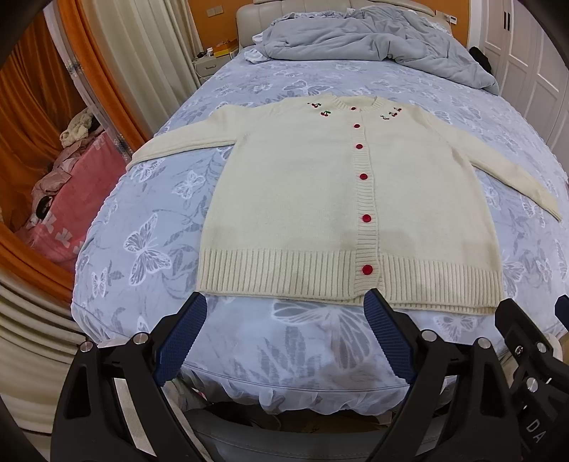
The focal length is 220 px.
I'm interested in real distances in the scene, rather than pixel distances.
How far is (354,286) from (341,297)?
0.070ft

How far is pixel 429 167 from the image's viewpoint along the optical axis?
34.6 centimetres

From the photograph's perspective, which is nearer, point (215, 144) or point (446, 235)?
point (446, 235)

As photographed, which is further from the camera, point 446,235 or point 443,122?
point 443,122

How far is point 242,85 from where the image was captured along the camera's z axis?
0.678 metres

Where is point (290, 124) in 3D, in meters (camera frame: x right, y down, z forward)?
(0.015, -0.240, 0.449)

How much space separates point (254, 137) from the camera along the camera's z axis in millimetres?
433

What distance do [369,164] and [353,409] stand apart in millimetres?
381

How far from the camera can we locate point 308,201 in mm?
323

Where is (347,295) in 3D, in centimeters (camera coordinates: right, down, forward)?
(7.5, 7.5, 24.2)

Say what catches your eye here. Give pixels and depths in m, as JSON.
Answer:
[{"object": "cream knit cardigan", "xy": [302, 199], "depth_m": 0.326}, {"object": "ribbed hem", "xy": [285, 273], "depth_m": 0.270}, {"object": "bed", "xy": [142, 227], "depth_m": 0.361}]

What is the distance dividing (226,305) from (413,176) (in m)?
0.369

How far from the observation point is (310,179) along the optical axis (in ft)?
1.133

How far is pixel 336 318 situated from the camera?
0.787ft

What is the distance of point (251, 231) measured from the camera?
0.308m

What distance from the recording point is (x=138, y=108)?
1.043 m

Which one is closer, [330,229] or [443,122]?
[330,229]

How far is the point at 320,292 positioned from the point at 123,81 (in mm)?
1543
